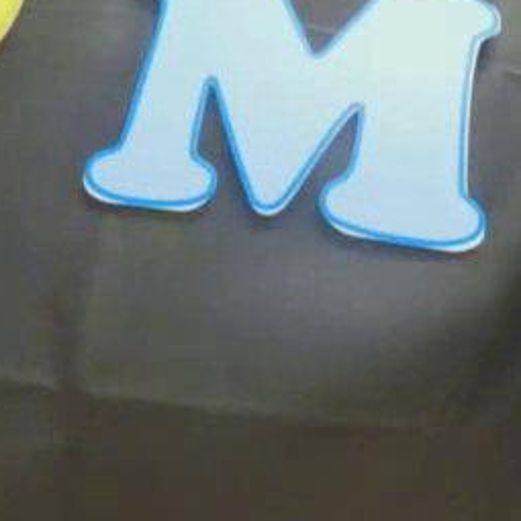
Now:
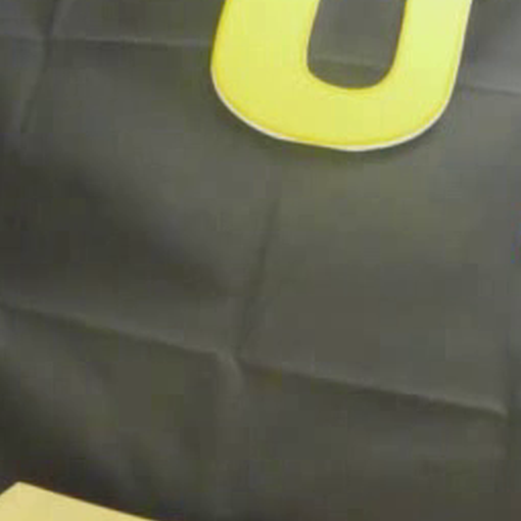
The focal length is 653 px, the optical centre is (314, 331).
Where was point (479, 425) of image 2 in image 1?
[32, 405]
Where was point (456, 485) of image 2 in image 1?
[18, 482]
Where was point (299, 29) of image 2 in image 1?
out of view
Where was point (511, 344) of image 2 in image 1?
[60, 300]
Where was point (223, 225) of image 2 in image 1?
out of view
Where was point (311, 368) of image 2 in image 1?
out of view
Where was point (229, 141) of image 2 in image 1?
out of view
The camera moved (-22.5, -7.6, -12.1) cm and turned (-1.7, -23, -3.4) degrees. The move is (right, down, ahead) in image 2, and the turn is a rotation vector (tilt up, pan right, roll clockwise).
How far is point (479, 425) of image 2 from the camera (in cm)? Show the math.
In image 1: (32, 405)
Lens distortion: too large to triangulate
Depth: about 77.2 cm
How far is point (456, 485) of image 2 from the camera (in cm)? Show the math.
In image 1: (18, 482)
Lens distortion: too large to triangulate
Depth: about 78.2 cm
